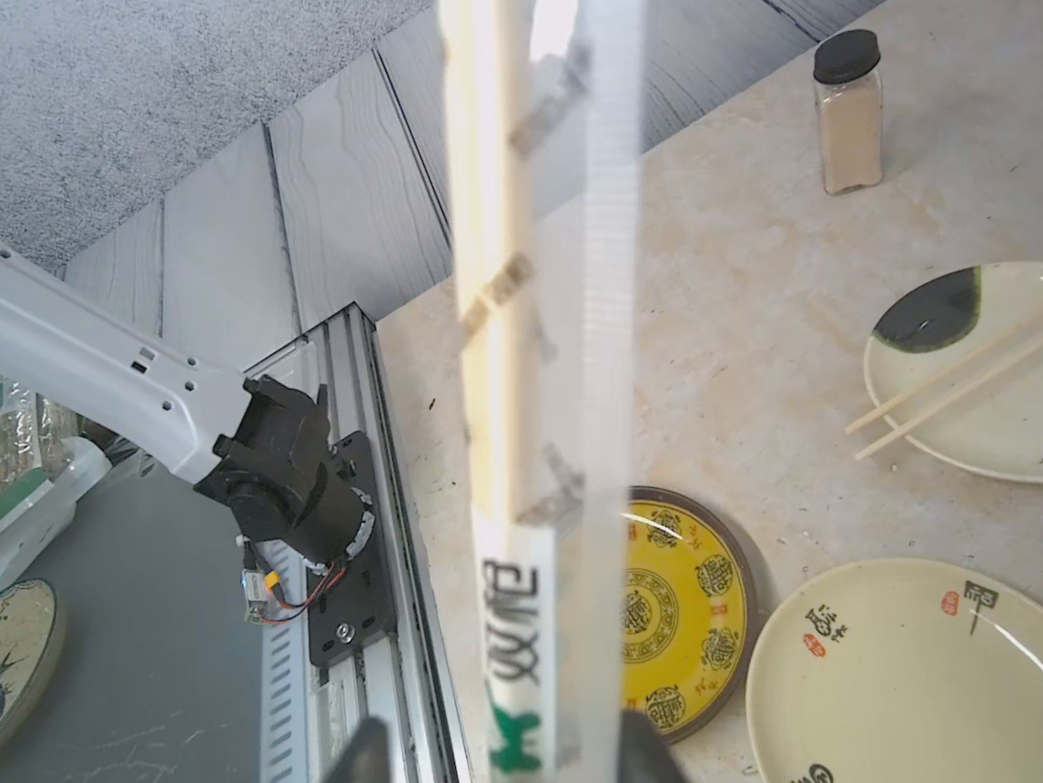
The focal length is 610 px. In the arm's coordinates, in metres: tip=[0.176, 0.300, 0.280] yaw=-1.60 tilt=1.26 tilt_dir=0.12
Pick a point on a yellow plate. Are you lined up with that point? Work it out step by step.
Yellow plate: at (690, 584)
Where the gripper would land if lowered vertically: (510, 727)
Offset right in the image: about 0.000 m
Offset up in the image: about 0.142 m
Image right, in the arm's axes = (cos(yaw), sin(yaw)) = (cos(-1.60), sin(-1.60)) = (-0.029, -1.000)
Image up, in the arm's axes = (-sin(yaw), cos(yaw)) = (1.000, -0.029)
Move = offset right * image right + offset up * image up = 0.000 * (-0.029, -1.000) + 0.142 * (1.000, -0.029) = (0.142, -0.004) m
Goal = tip + move = (0.176, 0.300) + (0.142, -0.004) = (0.318, 0.296) m
Length of the move = sqrt(0.142^2 + (-0.004)^2) = 0.142 m
Lined up (within 0.02 m)? 0.142 >= 0.02, so no
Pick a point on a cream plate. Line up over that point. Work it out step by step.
Cream plate: at (956, 758)
Where the gripper would land if lowered vertically: (510, 727)
Offset right in the image: about 0.100 m
Offset up in the image: about 0.047 m, ignoring height (the point only appears below the landing spot because of the viewpoint)
Image right, in the arm's axes = (cos(yaw), sin(yaw)) = (cos(-1.60), sin(-1.60)) = (-0.029, -1.000)
Image up, in the arm's axes = (-sin(yaw), cos(yaw)) = (1.000, -0.029)
Move = offset right * image right + offset up * image up = 0.100 * (-0.029, -1.000) + 0.047 * (1.000, -0.029) = (0.044, -0.101) m
Goal = tip + move = (0.176, 0.300) + (0.044, -0.101) = (0.220, 0.199) m
Length of the move = sqrt(0.044^2 + (-0.101)^2) = 0.110 m
Lined up before moving (within 0.02 m)? 0.110 >= 0.02, so no
